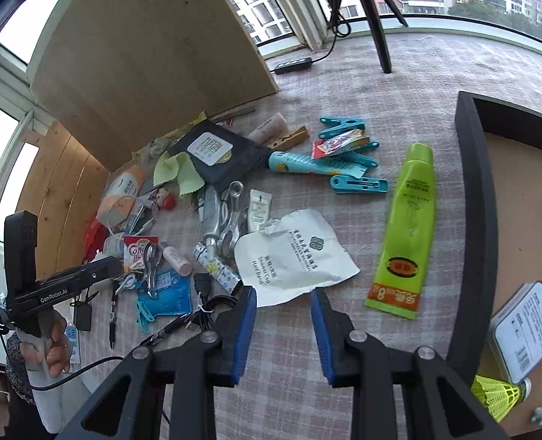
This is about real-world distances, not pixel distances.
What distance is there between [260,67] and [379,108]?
181 mm

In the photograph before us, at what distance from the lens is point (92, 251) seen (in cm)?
40.1

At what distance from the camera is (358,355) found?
0.213 ft

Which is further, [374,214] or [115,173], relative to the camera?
[115,173]

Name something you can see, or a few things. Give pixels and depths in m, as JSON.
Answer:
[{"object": "green tube", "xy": [411, 226], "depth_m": 0.169}, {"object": "black tray", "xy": [475, 215], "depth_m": 0.133}]

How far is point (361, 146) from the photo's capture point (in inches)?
7.93

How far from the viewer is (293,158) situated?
235 millimetres

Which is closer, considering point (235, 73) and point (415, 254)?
point (415, 254)

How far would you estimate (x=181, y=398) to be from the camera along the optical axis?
0.05 metres

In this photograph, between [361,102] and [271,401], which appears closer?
[271,401]

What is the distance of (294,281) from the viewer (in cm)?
18.6

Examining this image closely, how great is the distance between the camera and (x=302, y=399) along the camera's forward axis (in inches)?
6.52

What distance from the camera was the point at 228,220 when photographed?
0.812 ft

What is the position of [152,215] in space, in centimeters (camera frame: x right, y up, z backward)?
(-20.1, 0.9, -35.8)

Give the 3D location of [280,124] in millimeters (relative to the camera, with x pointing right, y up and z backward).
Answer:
(11, 121, -276)

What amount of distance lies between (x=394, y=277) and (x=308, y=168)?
12.9 centimetres

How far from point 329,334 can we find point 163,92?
43.6 cm

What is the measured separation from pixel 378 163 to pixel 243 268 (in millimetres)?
162
